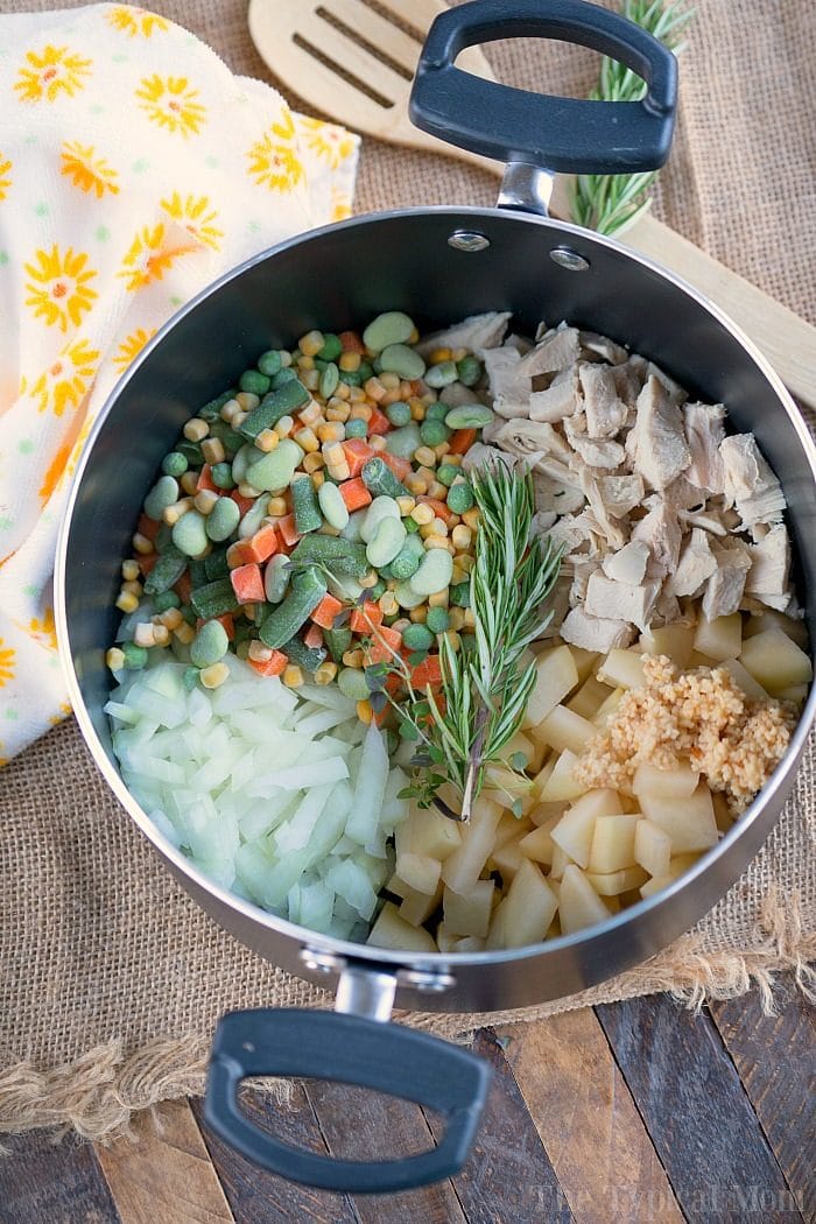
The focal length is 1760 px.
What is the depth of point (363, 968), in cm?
49.6
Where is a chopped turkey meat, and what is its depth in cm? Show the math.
Pixel: (658, 437)
Edges: (652, 375), (661, 487)
Apparent size = √((661 - 652)² + (487 - 375)²) = 112 px
Physical size ≈ 3.6 cm
Depth = focal length · physical size / apparent size = 1760 · 3.6 / 112 = 56.6 cm
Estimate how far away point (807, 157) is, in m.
0.65
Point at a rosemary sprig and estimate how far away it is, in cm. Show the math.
Pixel: (492, 652)
Edges: (445, 813), (528, 472)
Apparent size = √((528 - 445)² + (813 - 472)²) = 351 px
Physical size ≈ 11.3 cm
Depth = focal length · physical size / apparent size = 1760 · 11.3 / 351 = 56.7 cm
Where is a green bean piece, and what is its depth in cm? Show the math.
Pixel: (294, 607)
Edges: (267, 645), (336, 536)
Apparent size = √((336 - 267)² + (645 - 536)²) = 129 px
Physical size ≈ 4.1 cm
Depth = focal length · physical size / apparent size = 1760 · 4.1 / 129 = 55.9 cm
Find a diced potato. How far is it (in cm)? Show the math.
Pixel: (472, 848)
Edges: (454, 891), (492, 802)
Apparent size = √((492 - 454)² + (891 - 802)²) = 97 px
Physical size ≈ 3.1 cm
Depth = focal length · physical size / apparent size = 1760 · 3.1 / 97 = 56.2 cm
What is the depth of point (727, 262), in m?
0.64
